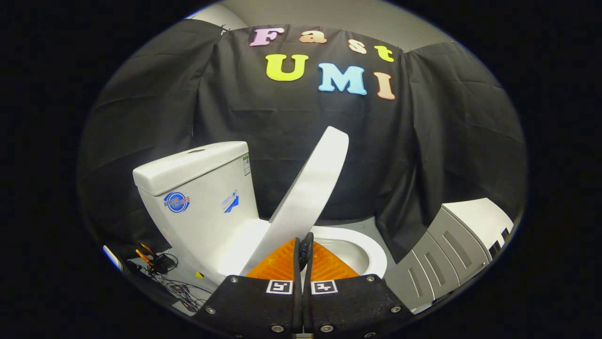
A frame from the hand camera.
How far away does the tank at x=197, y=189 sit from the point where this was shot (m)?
0.241 meters
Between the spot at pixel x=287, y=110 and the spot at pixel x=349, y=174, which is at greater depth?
the spot at pixel x=349, y=174
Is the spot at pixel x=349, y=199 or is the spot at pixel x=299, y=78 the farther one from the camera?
the spot at pixel x=349, y=199
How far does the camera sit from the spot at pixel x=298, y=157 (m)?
1.001 meters
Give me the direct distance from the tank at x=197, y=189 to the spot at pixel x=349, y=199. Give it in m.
1.067 meters
